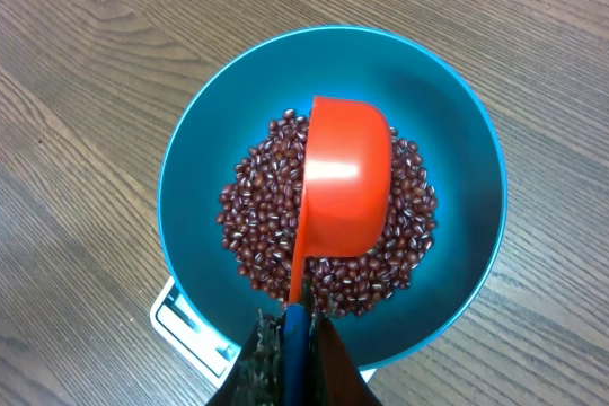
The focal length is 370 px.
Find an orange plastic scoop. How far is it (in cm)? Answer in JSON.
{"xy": [347, 161], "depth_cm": 11.9}
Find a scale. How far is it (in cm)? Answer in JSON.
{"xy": [190, 334], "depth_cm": 26.2}
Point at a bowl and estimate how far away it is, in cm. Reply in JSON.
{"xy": [345, 62], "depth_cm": 20.4}
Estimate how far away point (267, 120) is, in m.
0.237
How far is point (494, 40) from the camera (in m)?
0.274
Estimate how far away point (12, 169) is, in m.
0.344
